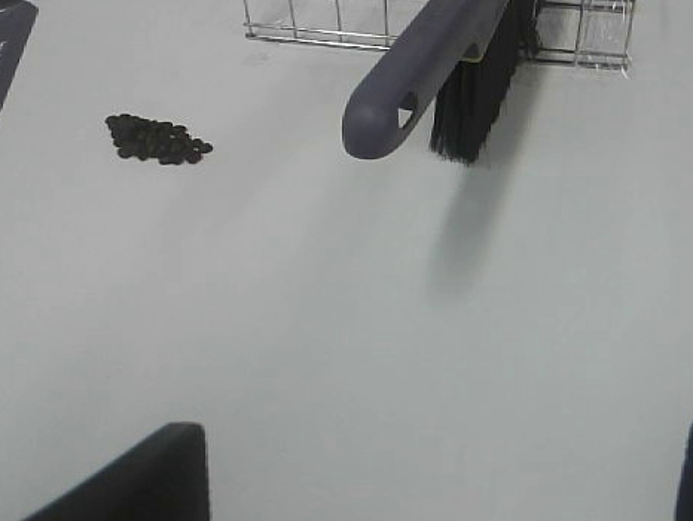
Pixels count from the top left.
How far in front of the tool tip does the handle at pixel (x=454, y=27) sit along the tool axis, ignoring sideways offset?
13 in forward.
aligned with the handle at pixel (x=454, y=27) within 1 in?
nope
